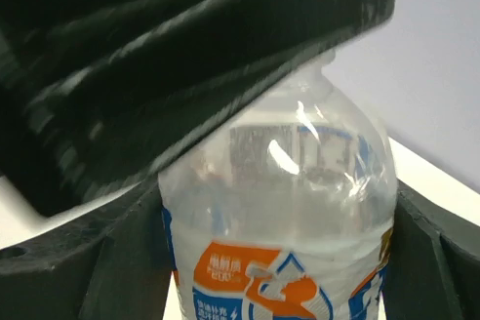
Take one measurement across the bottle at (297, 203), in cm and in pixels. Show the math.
Actual size: about 5.9 cm
Opposite edges: (163, 203), (395, 203)
Apparent size = 395 - 163 = 232 px
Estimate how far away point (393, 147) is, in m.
0.899
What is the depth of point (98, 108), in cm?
6.7
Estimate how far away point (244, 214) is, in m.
0.100
